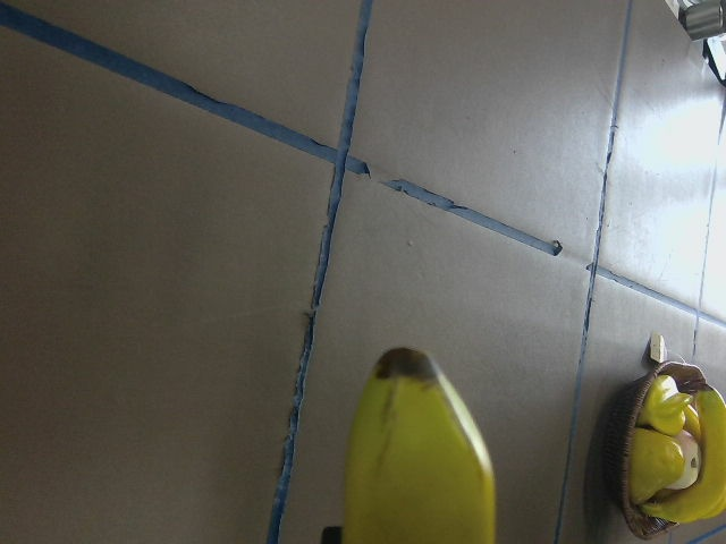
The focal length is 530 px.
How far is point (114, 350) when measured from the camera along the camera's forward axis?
0.273 metres

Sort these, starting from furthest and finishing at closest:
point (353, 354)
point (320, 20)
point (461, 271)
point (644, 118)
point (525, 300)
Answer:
point (644, 118)
point (525, 300)
point (461, 271)
point (353, 354)
point (320, 20)

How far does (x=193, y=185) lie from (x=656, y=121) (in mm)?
680

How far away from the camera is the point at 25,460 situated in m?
0.249

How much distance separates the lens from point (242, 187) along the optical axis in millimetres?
316

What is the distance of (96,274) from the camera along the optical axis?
0.871ft

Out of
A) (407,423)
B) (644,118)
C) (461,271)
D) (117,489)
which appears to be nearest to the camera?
(407,423)

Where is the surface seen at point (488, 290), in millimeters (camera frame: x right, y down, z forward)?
(115, 14, 488)

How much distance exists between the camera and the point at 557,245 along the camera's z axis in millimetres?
566

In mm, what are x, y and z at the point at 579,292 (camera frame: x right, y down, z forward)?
(247, 21, 605)

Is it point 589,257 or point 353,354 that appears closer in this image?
point 353,354

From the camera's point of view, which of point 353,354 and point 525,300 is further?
point 525,300

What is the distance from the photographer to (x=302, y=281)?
0.348 meters

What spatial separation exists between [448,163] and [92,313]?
0.964 feet

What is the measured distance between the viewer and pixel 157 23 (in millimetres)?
277

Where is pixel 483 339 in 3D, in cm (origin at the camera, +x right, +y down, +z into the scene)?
(11.1, 6.0, 48.8)

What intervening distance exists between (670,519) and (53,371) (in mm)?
738

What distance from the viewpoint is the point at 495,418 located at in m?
0.508

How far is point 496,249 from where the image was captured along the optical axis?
0.492 m

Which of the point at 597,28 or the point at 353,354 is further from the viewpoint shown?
the point at 597,28

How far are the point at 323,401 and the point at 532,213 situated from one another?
0.297 m

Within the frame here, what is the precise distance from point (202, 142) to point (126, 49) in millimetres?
58

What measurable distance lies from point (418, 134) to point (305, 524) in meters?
0.298
